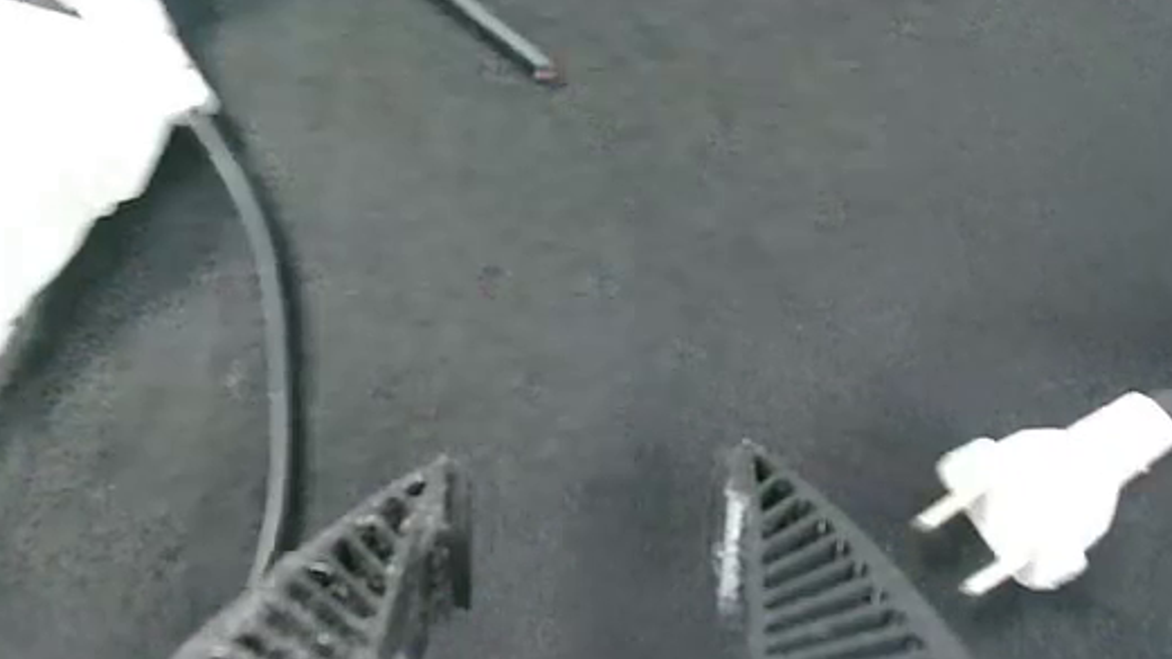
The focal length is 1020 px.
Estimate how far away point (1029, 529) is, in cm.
15.7
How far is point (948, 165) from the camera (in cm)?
18.6
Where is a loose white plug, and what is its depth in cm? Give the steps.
Location: (1035, 495)
Endpoints: (1035, 431), (1079, 573)
Apparent span = √((1079 - 1035)² + (573 - 431)²) = 149 px
True span ≈ 2.2 cm
Distance = focal length · true span / apparent span = 1020 · 2.2 / 149 = 15.1 cm
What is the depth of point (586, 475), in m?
0.17
